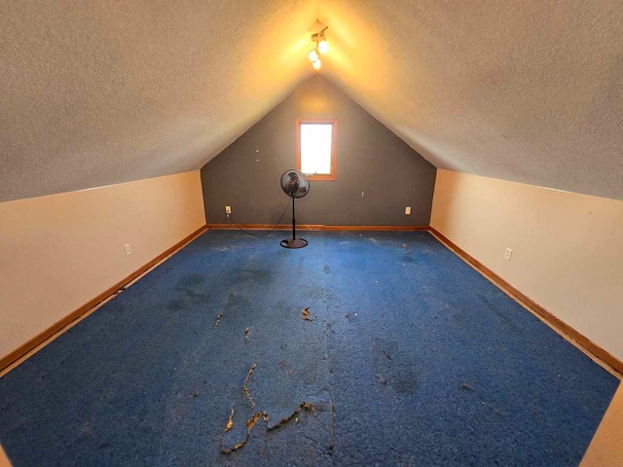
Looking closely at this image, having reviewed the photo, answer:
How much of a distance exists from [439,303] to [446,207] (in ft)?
6.51

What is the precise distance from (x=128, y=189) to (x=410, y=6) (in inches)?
107

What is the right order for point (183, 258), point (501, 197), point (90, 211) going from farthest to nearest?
point (183, 258) → point (501, 197) → point (90, 211)

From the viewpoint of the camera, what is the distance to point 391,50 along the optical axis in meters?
1.64

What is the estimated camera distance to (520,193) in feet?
7.70

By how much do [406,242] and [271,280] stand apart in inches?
83.6

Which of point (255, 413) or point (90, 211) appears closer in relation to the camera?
point (255, 413)

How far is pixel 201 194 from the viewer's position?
4.14m

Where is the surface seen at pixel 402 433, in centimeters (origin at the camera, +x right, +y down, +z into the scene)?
(43, 95, 123)

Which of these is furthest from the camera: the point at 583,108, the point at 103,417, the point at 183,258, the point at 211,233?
the point at 211,233

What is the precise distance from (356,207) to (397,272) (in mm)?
1635

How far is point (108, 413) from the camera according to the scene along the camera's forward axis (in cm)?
129

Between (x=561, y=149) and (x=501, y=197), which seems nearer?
(x=561, y=149)

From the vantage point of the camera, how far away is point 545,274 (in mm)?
2076

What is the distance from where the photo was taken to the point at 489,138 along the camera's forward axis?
1847mm

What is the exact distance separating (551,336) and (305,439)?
74.7 inches

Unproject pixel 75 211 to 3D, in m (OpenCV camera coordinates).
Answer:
(-1.84, -0.17, 2.00)

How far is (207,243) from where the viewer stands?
3.67 metres

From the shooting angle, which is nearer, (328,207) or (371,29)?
(371,29)

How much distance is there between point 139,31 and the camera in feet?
3.29

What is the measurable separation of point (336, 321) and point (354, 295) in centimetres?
43

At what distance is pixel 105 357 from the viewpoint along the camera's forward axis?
1.63m

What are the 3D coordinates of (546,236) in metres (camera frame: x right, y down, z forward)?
(1.89, 0.03, 2.07)
